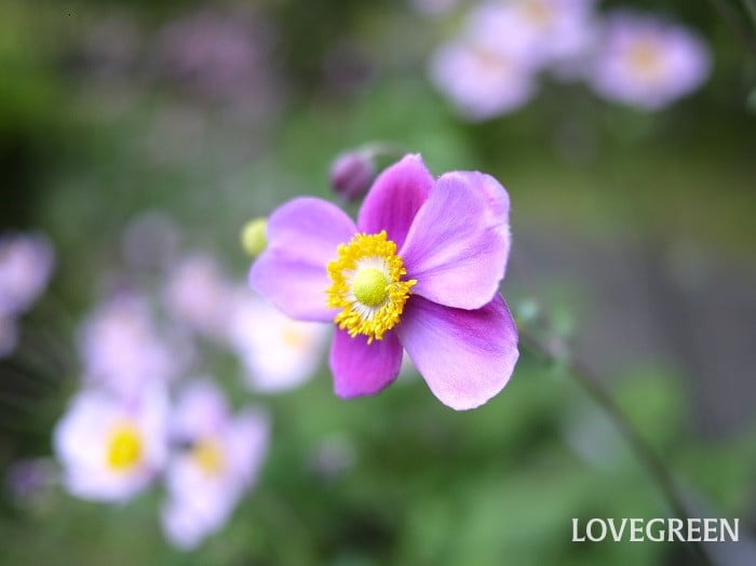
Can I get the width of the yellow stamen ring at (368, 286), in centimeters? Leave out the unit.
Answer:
1.7
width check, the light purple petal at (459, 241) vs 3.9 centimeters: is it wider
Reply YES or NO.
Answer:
NO
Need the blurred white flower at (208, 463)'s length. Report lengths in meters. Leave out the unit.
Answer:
0.052
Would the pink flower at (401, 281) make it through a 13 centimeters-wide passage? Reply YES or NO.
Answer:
YES
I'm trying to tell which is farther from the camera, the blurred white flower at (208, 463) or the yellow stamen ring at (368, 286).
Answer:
blurred white flower
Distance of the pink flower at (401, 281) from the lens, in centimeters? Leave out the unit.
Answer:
23.2
